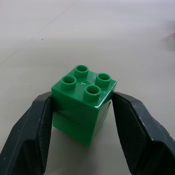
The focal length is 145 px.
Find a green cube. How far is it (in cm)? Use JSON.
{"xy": [83, 102], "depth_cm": 8.0}
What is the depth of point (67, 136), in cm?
10.2
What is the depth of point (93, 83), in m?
0.094
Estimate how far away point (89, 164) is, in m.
0.088
